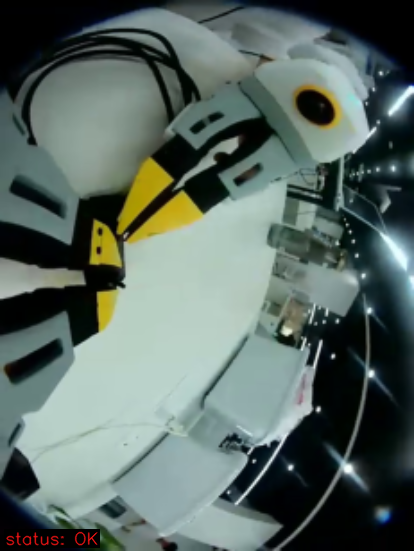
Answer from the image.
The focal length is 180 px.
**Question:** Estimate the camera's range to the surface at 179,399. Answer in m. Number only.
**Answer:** 0.364

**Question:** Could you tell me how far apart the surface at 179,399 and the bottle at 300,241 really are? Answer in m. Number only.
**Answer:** 0.492

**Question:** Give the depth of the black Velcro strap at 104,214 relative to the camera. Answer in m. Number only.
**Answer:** 0.098

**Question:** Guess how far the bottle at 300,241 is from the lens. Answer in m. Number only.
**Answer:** 0.416

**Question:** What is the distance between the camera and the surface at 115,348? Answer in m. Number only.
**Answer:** 0.155

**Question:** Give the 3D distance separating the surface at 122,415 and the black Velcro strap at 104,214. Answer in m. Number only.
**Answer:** 0.262

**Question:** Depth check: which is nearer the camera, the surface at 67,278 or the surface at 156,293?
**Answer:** surface at 67,278

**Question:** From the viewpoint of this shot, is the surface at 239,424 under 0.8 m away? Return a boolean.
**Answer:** true

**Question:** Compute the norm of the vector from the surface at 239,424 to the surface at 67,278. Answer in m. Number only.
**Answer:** 0.635

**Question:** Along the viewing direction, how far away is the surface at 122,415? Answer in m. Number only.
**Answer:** 0.193

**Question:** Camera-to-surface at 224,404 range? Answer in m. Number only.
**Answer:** 0.518

